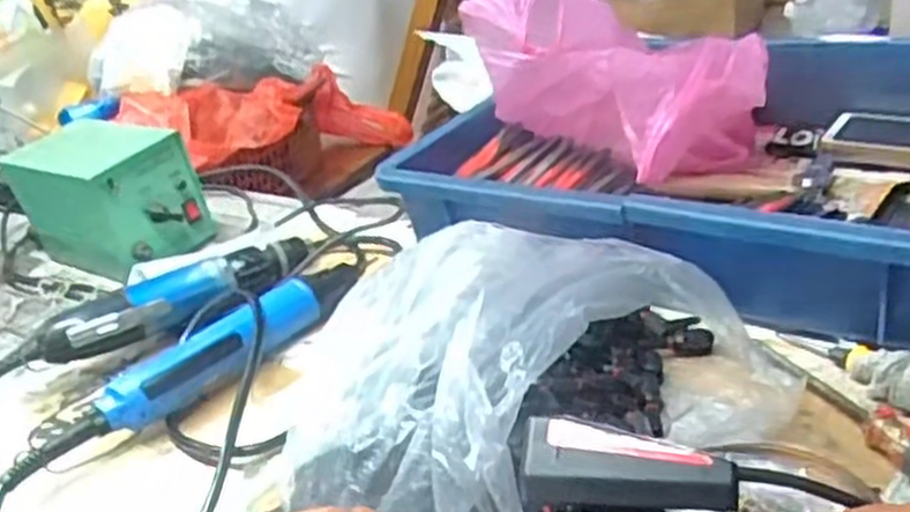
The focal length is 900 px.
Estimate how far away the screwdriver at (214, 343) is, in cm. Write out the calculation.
Opposite edges: (100, 418), (361, 273)
Actual span across the line of sight ≈ 20.0 cm
Apparent span = sqrt((361 - 100)^2 + (418 - 273)^2) = 299 px
Distance = focal length * actual span / apparent span = 900 * 20.0 / 299 = 60.2 cm
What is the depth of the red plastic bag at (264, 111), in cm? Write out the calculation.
Opposite edges: (116, 117), (411, 139)
Actual span across the line of sight ≈ 34.6 cm
Apparent span = sqrt((411 - 116)^2 + (139 - 117)^2) = 296 px
Distance = focal length * actual span / apparent span = 900 * 34.6 / 296 = 105.2 cm
